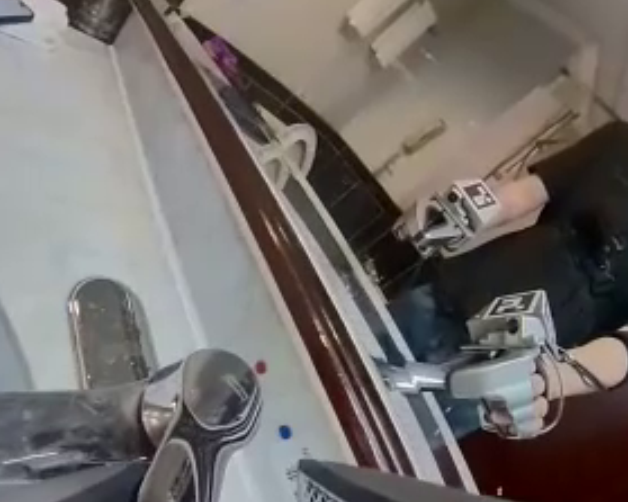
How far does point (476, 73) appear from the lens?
156.3 cm

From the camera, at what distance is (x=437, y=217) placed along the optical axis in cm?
56.9

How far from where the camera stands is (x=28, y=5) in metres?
0.36

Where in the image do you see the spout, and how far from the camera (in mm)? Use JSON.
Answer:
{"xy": [34, 431], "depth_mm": 83}

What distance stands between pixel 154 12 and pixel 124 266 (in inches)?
19.94

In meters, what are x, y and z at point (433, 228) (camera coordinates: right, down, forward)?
(0.195, -0.038, 0.562)

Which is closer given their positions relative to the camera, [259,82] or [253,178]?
[253,178]

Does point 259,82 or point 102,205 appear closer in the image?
point 102,205

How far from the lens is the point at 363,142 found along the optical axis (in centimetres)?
182.3

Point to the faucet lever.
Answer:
[178,478]

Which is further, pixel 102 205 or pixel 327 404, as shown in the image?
pixel 102 205

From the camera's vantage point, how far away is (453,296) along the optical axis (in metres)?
0.82

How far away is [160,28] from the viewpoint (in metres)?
0.47

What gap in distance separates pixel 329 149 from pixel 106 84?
151.4 centimetres

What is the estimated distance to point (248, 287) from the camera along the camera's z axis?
0.893 ft

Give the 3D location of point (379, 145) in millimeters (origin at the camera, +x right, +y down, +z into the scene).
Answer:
(348, -549, 1781)

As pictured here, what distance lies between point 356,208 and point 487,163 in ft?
2.46

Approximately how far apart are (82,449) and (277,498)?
0.17m

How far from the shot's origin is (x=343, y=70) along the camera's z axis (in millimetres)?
1566
